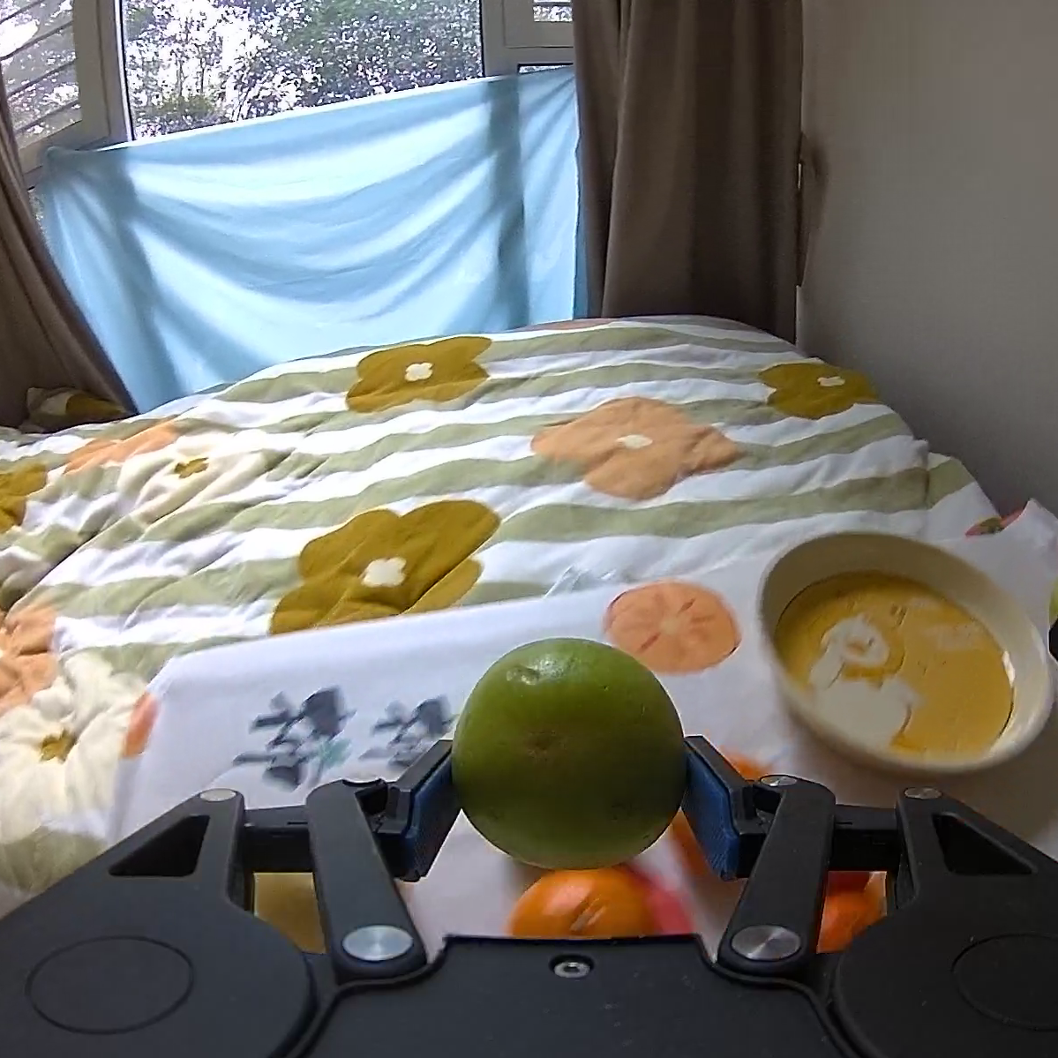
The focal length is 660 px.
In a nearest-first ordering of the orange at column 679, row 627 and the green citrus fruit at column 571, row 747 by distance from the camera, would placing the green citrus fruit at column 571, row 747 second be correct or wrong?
wrong
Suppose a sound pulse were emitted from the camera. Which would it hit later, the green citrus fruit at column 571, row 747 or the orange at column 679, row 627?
the orange
